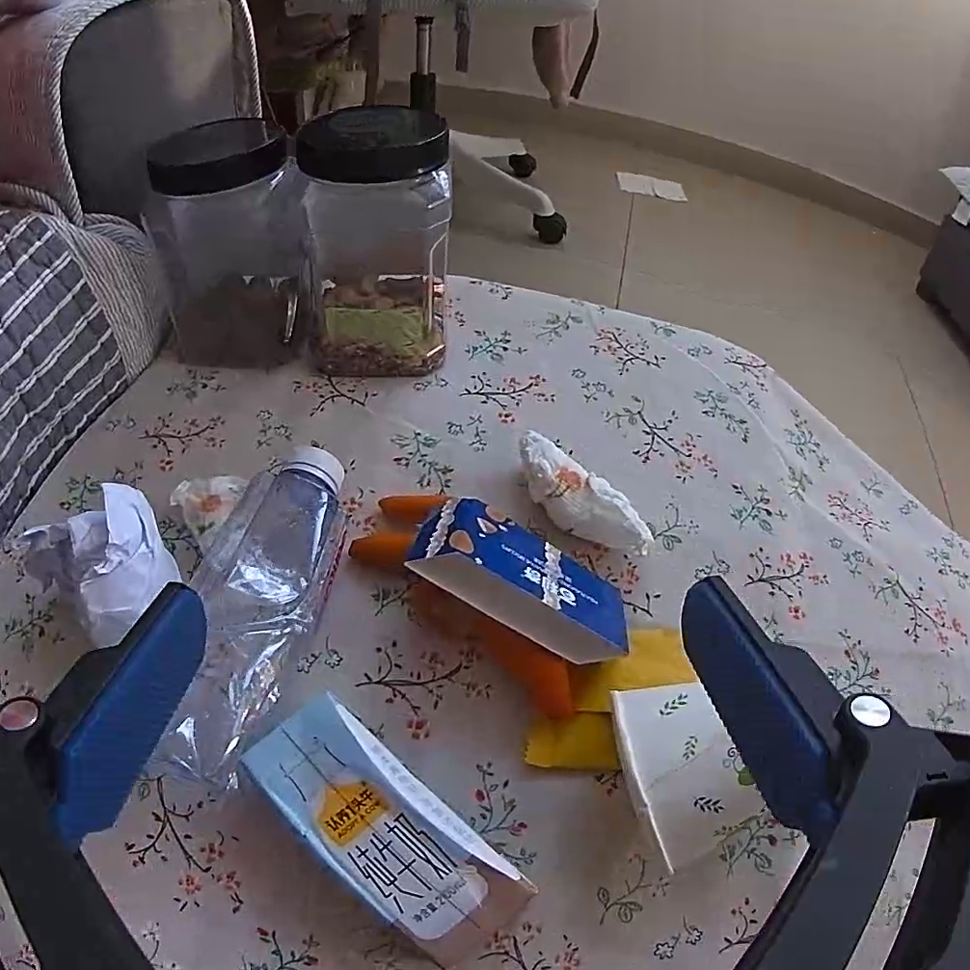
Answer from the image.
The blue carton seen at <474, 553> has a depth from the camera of 242 millimeters.
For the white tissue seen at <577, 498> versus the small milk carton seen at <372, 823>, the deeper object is the white tissue.
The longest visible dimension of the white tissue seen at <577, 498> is 84 millimeters.
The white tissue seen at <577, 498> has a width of 33 millimeters.
